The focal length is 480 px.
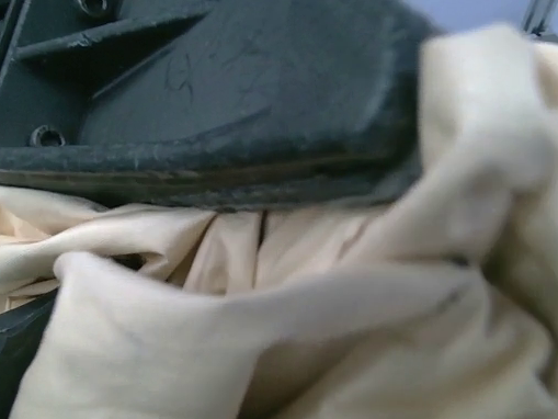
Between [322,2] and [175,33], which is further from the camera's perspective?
[175,33]

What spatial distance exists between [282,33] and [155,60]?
0.030 m

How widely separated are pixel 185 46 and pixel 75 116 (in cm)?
3.4

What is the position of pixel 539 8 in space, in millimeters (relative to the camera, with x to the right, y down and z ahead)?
(423, -326, 796)

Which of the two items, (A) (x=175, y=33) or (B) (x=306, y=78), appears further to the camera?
(A) (x=175, y=33)

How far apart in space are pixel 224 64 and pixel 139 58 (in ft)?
0.083

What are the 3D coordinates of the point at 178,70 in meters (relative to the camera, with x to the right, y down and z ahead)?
(-0.014, -0.020, 0.067)

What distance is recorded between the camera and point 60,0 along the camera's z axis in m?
0.090

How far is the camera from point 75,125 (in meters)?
0.089

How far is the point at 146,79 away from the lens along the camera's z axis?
0.074 meters

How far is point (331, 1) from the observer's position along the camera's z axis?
0.156 ft

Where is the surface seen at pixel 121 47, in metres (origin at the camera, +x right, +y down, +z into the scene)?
(-0.025, -0.026, 0.075)

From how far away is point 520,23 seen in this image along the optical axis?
0.822m

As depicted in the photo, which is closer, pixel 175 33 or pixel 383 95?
pixel 383 95

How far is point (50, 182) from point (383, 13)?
2.25 inches

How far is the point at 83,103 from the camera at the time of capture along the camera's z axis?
0.090 m

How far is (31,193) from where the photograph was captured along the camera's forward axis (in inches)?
3.17

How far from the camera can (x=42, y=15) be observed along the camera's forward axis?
0.290ft

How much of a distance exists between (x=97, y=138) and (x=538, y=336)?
0.073 m

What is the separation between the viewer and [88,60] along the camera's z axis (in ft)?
0.264
